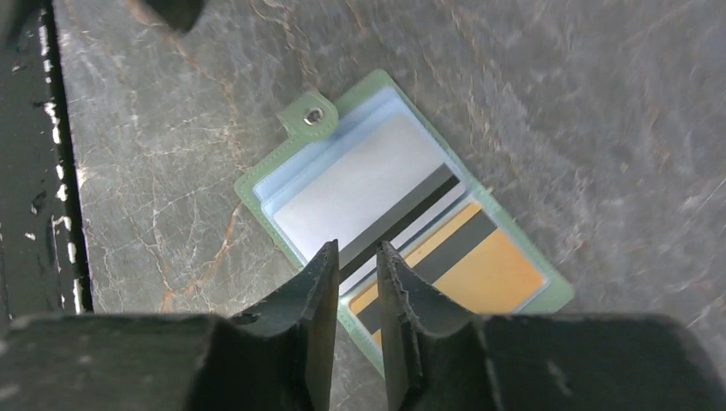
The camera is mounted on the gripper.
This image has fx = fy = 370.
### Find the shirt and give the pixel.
no shirt in this image

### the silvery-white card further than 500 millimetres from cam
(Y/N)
N

